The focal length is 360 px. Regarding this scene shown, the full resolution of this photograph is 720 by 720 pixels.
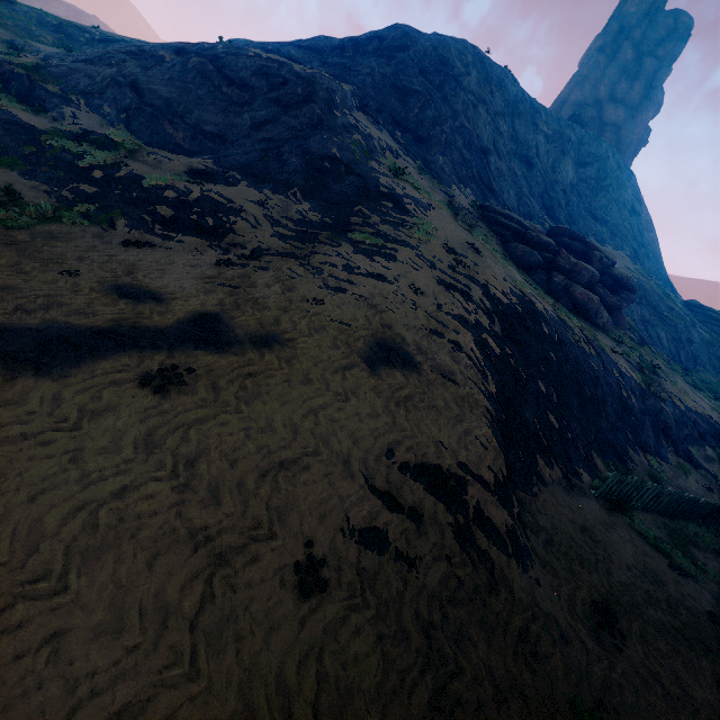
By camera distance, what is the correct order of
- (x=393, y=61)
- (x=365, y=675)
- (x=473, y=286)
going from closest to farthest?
(x=365, y=675) < (x=473, y=286) < (x=393, y=61)

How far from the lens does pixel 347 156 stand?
60.3ft

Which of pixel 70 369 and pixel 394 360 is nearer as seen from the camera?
pixel 70 369

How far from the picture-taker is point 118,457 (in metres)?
4.38

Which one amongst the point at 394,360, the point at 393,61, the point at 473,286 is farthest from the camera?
the point at 393,61

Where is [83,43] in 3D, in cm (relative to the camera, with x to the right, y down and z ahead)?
(-2408, -2761, 3139)

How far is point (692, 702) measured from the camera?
18.5 ft

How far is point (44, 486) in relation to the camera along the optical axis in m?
3.84

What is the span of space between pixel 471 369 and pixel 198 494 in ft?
24.6

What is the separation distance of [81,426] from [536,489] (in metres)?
9.72

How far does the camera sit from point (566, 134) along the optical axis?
49094 millimetres

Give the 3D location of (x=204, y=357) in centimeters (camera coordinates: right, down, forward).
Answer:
(-281, -5, 650)

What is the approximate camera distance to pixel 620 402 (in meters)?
17.1

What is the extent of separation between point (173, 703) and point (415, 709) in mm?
2468

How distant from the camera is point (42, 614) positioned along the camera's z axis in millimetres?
3016

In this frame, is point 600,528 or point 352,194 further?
point 352,194

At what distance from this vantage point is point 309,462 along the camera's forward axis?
5355 mm

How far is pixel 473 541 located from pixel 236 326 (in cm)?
606

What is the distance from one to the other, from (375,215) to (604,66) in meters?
78.1

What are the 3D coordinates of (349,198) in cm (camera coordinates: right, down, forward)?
(-49, -739, 1647)

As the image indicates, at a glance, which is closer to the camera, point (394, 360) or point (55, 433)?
point (55, 433)

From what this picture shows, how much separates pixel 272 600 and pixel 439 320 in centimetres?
840

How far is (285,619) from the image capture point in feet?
12.7
